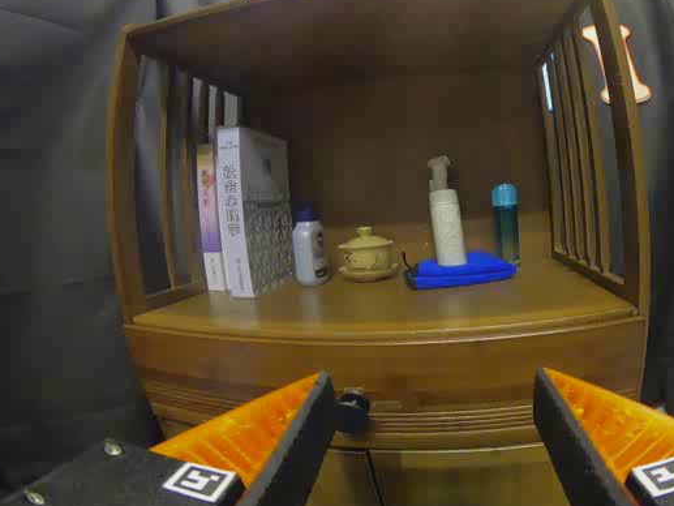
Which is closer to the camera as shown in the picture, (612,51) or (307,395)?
(307,395)

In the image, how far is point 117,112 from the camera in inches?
16.60

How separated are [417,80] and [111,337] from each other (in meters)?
0.984

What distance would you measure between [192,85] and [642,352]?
0.686m

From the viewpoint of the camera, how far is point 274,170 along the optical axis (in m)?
0.630

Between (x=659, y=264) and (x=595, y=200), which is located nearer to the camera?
(x=595, y=200)

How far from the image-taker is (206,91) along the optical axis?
614mm

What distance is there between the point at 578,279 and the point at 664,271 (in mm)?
844

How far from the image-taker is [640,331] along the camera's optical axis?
0.302m

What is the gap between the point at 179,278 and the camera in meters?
0.559

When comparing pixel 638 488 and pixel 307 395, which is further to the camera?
pixel 307 395

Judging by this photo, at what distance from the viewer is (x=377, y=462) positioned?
0.382 meters

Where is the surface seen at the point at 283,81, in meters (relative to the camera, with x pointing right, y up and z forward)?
(-0.100, 0.320, 0.657)

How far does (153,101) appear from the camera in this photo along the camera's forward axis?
112.8 cm

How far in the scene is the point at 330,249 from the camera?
73.2cm

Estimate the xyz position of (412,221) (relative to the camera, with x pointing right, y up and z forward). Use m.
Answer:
(0.124, 0.060, 0.694)

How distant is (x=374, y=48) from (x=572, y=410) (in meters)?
0.561
